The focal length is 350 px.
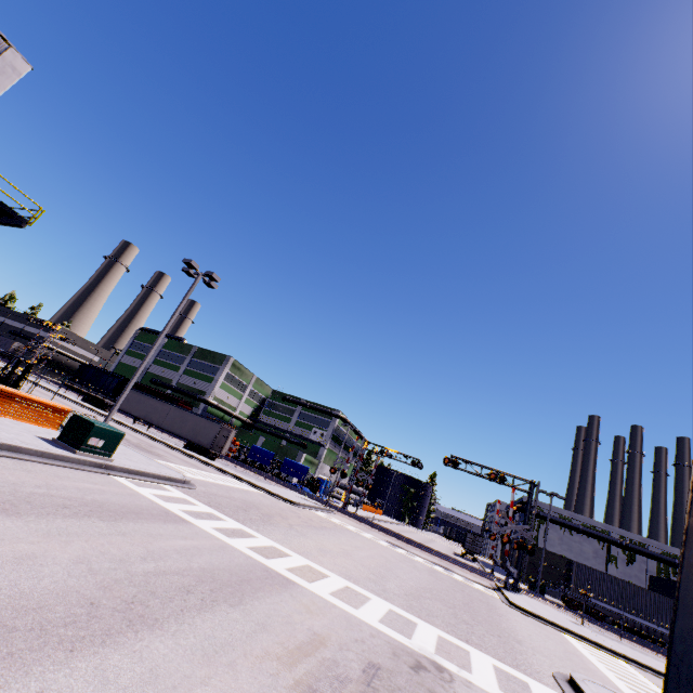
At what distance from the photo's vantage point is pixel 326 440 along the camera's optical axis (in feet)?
213

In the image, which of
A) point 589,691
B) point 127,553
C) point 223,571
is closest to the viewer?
point 127,553

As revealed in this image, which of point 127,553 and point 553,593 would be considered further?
point 553,593

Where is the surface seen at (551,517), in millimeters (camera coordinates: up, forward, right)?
(-23317, 47375, 28055)

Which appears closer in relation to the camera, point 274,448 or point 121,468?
point 121,468

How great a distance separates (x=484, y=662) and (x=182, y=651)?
8.23 m

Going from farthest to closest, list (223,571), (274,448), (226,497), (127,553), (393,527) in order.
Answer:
(274,448), (393,527), (226,497), (223,571), (127,553)

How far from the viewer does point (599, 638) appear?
20.7 metres

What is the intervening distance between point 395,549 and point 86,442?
21890 mm

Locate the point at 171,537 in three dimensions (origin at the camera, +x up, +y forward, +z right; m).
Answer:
(-4.64, 8.41, -4.25)

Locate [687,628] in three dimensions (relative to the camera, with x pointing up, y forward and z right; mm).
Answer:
(-2255, 2770, 2722)

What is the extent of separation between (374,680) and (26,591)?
17.1ft

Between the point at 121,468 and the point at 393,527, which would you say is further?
the point at 393,527

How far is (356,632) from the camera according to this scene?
7309 millimetres

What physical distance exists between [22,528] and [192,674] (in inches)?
162

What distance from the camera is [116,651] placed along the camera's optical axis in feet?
13.0

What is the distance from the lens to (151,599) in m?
5.32

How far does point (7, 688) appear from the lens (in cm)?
300

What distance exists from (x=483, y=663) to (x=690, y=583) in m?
8.33

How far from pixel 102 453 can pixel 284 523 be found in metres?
8.69

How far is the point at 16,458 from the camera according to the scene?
9.51m

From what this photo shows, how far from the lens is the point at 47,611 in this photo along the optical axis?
4.13m

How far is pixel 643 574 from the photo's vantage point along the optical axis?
43281 millimetres
